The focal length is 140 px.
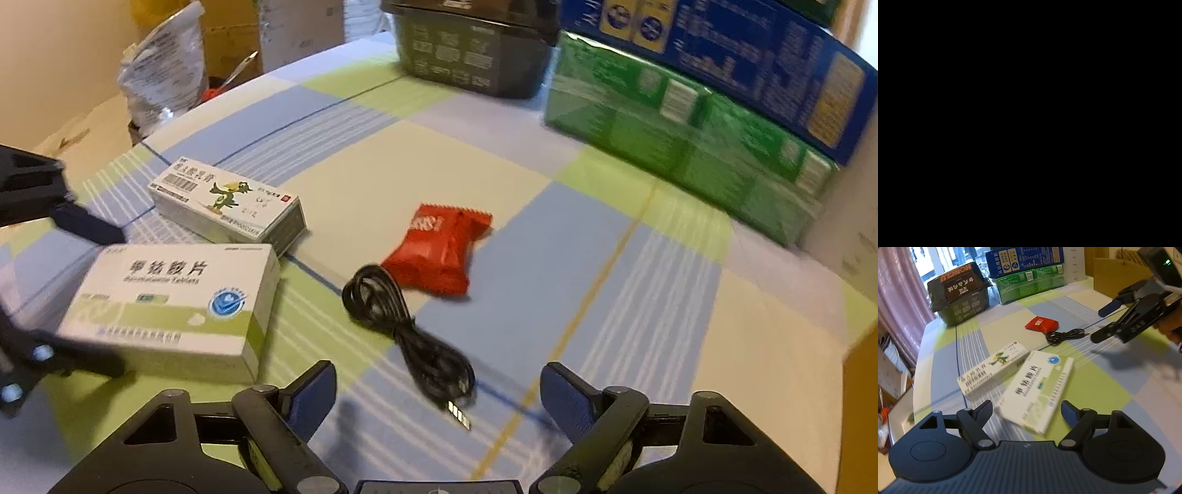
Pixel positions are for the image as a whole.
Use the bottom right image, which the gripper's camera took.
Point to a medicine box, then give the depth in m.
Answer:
(994, 370), 0.214 m

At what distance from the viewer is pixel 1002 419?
186mm

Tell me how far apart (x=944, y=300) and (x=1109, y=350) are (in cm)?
42.7

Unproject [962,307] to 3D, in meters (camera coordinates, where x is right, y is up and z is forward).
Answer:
(-0.196, 0.182, 0.369)

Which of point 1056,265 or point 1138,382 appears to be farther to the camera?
point 1056,265

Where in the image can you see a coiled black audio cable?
[1064, 336]

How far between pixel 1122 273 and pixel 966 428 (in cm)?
48.6

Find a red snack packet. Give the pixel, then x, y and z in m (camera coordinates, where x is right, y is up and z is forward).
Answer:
(1042, 324), at (0.032, 0.092, 0.287)

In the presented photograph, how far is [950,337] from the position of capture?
1.177ft

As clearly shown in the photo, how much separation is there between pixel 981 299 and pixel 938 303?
13.8 cm

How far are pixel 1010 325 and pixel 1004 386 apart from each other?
18.0cm

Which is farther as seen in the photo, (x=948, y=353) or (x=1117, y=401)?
(x=948, y=353)

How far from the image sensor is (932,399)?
22.6 cm

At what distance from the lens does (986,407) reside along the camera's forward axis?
12.6 centimetres

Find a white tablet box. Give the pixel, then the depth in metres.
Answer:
[1037,389], 0.181 metres

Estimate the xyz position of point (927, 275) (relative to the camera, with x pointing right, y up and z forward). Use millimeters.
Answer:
(-1834, 1712, 1670)

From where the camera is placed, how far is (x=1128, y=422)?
0.227 ft

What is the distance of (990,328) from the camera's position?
1.137ft

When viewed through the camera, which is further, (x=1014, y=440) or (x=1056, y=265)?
(x=1056, y=265)

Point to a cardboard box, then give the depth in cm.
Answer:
(1115, 272), 29.2 cm

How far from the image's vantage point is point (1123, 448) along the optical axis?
47 millimetres

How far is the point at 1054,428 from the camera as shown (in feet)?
0.542
